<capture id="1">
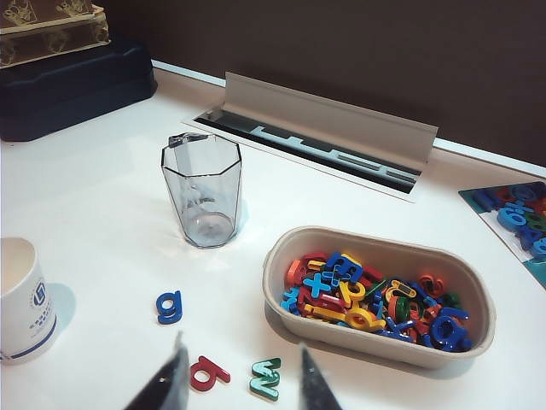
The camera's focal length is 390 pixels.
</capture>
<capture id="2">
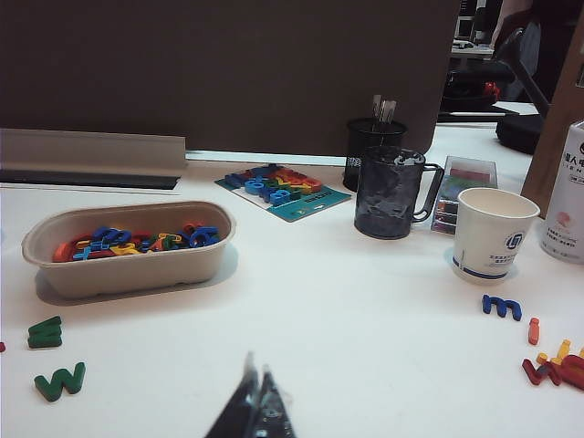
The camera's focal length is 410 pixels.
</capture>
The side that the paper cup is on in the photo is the right.
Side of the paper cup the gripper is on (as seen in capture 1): right
